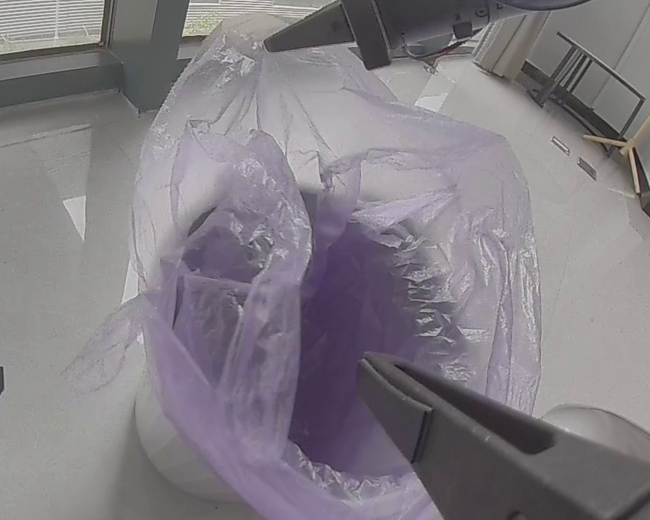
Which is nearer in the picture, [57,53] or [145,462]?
[145,462]

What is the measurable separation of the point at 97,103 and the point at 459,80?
1.552 m

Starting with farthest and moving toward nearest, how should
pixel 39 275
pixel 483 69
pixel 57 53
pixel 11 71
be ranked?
pixel 483 69 → pixel 57 53 → pixel 11 71 → pixel 39 275

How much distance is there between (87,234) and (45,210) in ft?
0.230

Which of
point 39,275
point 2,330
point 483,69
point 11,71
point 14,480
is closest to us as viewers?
point 14,480

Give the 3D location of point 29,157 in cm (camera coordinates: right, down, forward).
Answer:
(-42.1, -13.8, 43.5)

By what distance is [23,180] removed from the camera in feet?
1.353

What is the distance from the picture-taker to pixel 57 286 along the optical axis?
37.4 cm

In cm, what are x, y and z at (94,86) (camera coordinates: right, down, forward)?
(-40.3, -31.0, 56.4)

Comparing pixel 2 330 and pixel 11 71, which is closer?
pixel 2 330

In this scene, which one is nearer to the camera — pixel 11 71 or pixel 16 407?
pixel 16 407

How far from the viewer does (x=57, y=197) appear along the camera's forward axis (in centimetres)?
43.1

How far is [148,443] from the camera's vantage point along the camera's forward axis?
1.130 feet

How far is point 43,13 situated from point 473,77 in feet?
6.154

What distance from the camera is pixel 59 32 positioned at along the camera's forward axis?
49.1 centimetres

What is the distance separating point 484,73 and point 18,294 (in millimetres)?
2293

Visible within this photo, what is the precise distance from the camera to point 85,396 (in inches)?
13.21

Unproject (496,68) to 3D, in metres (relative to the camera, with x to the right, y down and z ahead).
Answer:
(1.038, -0.998, 2.079)

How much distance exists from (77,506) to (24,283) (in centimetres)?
24.7

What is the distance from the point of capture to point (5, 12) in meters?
0.388

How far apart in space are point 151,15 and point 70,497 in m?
0.643

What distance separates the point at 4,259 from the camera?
350 mm

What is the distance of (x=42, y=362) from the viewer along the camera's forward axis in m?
0.327
